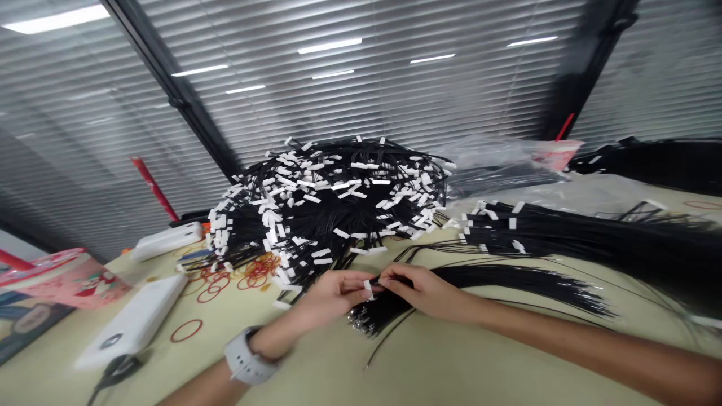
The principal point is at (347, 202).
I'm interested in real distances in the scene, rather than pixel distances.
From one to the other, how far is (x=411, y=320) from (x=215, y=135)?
2.408 ft

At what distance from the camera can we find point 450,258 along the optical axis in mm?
308

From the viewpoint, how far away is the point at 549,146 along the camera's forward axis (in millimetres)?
481

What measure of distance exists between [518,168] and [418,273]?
1.649 feet

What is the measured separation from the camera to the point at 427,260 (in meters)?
0.31

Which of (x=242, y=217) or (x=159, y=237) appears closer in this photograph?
(x=242, y=217)

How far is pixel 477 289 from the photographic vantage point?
249mm

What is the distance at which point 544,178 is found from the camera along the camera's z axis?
432 millimetres

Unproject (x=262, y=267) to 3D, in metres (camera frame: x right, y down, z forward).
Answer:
(-0.173, 0.177, 0.362)

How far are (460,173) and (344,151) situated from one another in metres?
0.34

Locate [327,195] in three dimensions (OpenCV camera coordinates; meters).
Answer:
(-0.040, -0.018, 0.361)

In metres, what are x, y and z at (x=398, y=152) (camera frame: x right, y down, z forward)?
(0.113, -0.142, 0.389)

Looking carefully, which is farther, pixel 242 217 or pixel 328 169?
pixel 242 217

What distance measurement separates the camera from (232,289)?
32.6cm

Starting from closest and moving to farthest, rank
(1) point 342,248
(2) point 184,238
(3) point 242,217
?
(1) point 342,248 < (3) point 242,217 < (2) point 184,238

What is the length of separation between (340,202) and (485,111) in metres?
0.57

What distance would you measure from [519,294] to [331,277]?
25.1cm

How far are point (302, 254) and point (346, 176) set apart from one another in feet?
0.69

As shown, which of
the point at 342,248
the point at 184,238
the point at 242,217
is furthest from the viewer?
the point at 184,238

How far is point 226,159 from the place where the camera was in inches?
22.07

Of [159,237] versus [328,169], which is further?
[159,237]

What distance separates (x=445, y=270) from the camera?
287mm

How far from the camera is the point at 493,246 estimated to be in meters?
0.32
